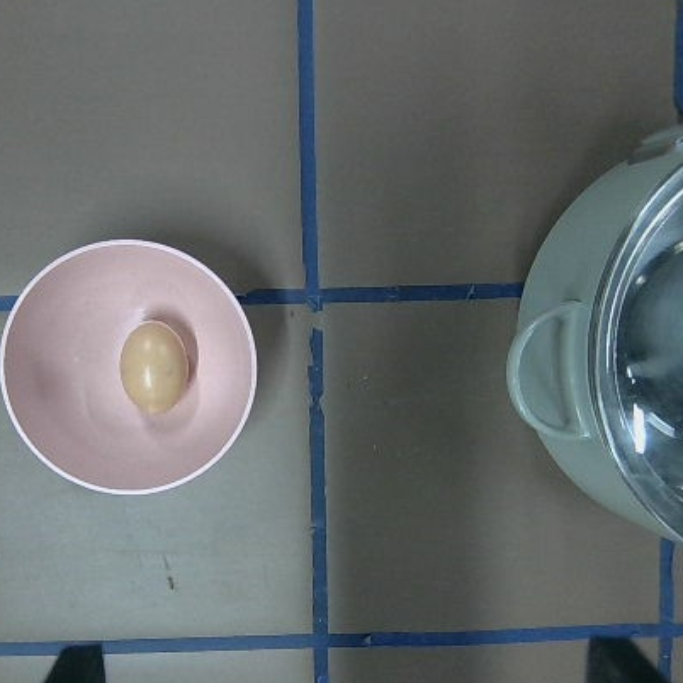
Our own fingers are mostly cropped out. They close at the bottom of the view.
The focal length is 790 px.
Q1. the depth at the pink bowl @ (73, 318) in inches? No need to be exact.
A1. 20 inches

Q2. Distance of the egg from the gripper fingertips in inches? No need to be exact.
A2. 14 inches

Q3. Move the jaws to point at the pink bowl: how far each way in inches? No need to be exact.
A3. Left: 6 inches; up: 2 inches

